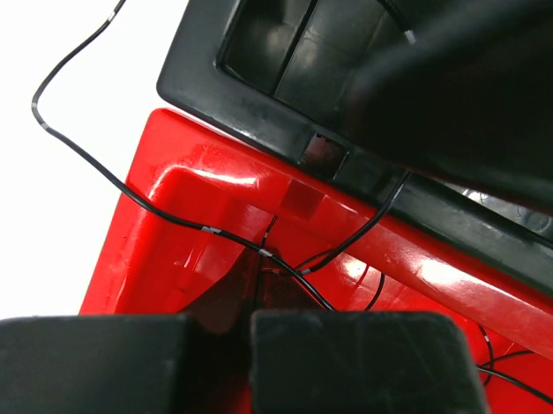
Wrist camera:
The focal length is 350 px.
Operator: How do point x=241, y=90 and point x=96, y=138 compare, which is closer to the camera?
Robot: Point x=241, y=90.
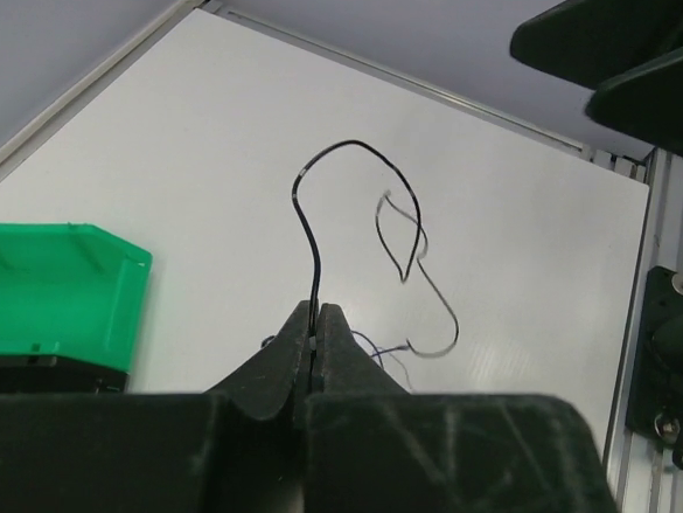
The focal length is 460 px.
Operator: How do point x=53, y=152 and point x=650, y=158 compare, which is closer to the camera?
Robot: Point x=53, y=152.
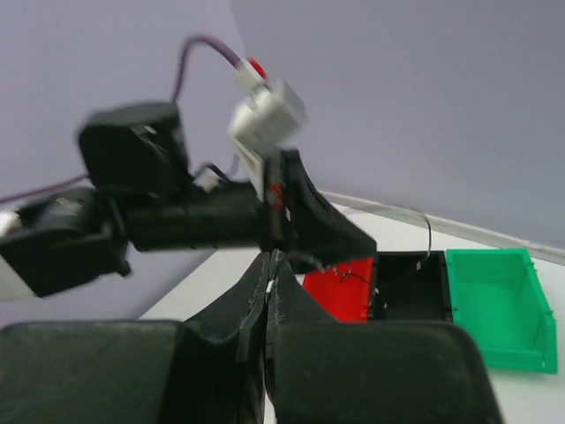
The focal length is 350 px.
Operator: How do point x=15, y=166 and point x=175, y=175 compare, which is closer to the camera?
Robot: Point x=175, y=175.
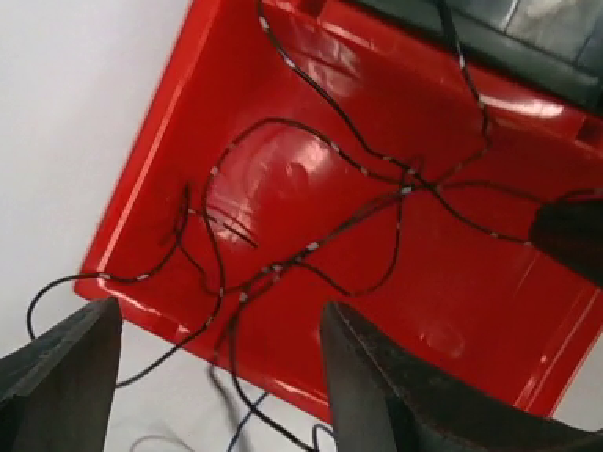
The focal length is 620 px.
Operator: How do point x=311, y=363 and point x=316, y=330 compare, which is closer to the camera?
Robot: Point x=311, y=363.
